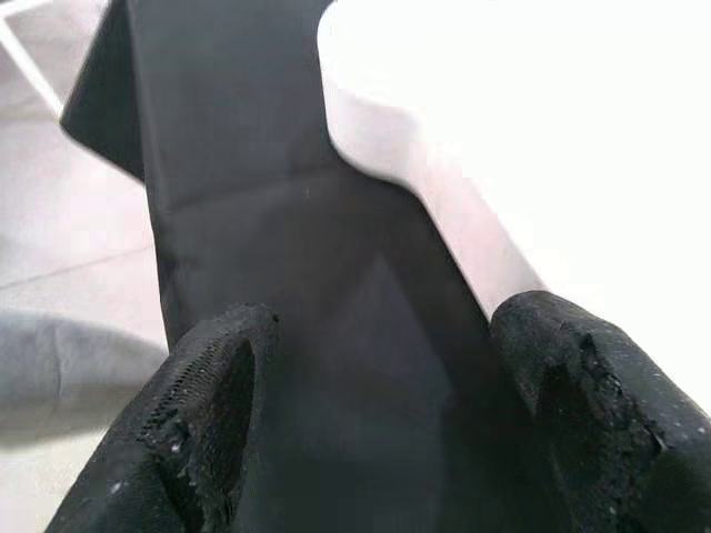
<question>Please tell me the depth of point (626,355) as seen from the camera. Report lengths in millimetres.</question>
<answer>67 mm</answer>
<question>Tell me the distance from the viewpoint to point (240,193). Report lengths in millimetres.</question>
<answer>161 mm</answer>
<question>Looking at this photo, what's the depth of point (631,481)? Report lengths in millimetres.</question>
<answer>60 mm</answer>
<question>Depth order question: does point (410,436) come after point (203,58) going away from the camera?</question>
<answer>no</answer>
